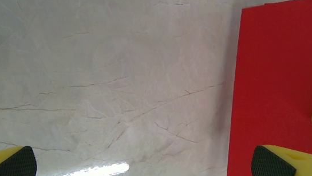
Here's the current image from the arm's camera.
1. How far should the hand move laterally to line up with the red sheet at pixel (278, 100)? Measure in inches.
Right 4.7 inches
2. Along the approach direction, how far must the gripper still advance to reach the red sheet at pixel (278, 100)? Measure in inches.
3.7 inches
